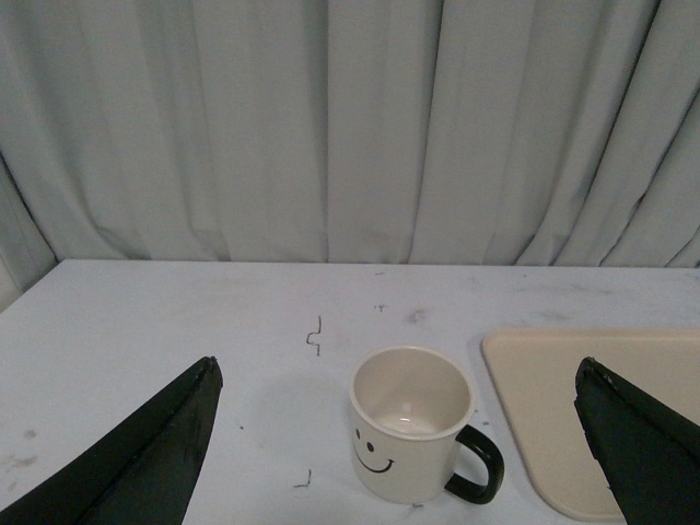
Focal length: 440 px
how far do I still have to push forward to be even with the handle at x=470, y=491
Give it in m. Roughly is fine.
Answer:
0.12 m.
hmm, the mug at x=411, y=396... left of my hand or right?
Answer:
Right.
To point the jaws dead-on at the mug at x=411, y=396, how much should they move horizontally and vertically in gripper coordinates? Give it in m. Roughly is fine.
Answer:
Right: 0.05 m; down: 0.22 m.
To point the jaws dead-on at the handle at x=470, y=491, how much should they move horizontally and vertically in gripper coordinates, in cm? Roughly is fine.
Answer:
Right: 8 cm; down: 23 cm.
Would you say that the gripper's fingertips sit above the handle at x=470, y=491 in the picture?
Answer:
Yes.
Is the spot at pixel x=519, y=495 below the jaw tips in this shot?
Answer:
Yes.
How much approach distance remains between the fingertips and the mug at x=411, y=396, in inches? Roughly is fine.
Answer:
8 in.
